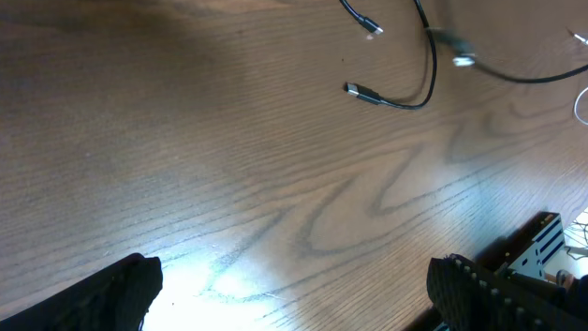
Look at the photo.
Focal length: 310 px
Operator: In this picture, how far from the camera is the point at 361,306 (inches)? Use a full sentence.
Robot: The camera is separated from the point at 361,306 by 13.1 in.
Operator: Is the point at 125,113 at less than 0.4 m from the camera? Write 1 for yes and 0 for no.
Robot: 1
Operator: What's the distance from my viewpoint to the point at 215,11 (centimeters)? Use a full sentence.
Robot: The point at 215,11 is at a depth of 25.5 cm.
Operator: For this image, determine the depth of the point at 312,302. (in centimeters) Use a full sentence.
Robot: The point at 312,302 sits 30.2 cm from the camera.
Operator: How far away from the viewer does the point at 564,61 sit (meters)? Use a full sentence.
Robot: The depth of the point at 564,61 is 0.551 m.
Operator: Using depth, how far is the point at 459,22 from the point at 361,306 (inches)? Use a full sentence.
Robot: The direct distance between the point at 459,22 and the point at 361,306 works out to 15.2 in.
